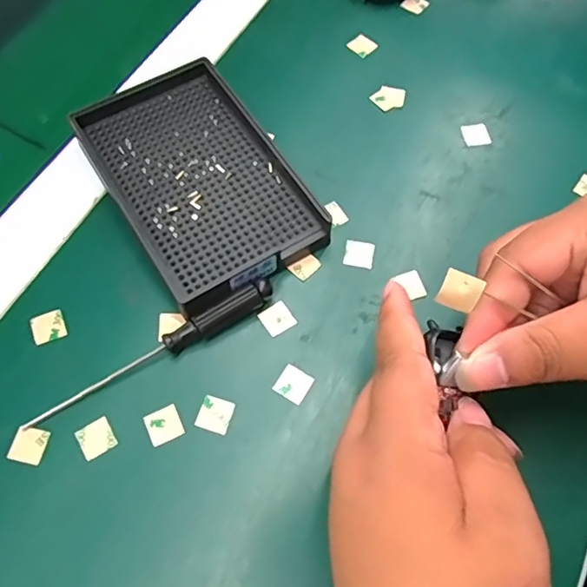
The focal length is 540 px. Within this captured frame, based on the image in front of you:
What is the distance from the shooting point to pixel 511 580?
15.9cm

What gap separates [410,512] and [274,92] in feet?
0.864

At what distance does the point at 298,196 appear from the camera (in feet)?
0.965

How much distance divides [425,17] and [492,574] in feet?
1.160

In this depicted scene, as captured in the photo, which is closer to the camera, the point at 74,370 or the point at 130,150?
the point at 74,370

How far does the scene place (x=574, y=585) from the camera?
235 mm

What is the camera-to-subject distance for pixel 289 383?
0.265 meters

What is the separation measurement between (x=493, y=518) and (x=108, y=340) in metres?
0.195

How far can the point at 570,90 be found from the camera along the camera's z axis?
36.1cm

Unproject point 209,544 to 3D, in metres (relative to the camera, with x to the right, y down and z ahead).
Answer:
(-0.037, 0.110, 0.235)

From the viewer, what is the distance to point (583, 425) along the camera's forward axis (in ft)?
0.891

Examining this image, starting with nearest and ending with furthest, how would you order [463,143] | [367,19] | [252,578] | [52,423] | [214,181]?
[252,578] → [52,423] → [214,181] → [463,143] → [367,19]

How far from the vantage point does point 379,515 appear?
0.172 meters

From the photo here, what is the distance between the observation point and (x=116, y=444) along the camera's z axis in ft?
0.825

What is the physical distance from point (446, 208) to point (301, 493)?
6.96 inches

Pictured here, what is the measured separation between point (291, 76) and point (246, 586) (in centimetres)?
29.1

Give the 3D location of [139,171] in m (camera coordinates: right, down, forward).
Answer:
(-0.086, -0.068, 0.298)

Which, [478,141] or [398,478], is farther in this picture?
[478,141]

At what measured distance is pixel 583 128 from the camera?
34.8 cm

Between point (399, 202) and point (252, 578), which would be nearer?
point (252, 578)

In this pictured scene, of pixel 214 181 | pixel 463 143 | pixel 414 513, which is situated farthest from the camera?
pixel 463 143

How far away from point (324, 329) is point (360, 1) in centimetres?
24.4

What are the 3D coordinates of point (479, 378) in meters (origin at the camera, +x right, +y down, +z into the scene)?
(0.075, 0.034, 0.215)
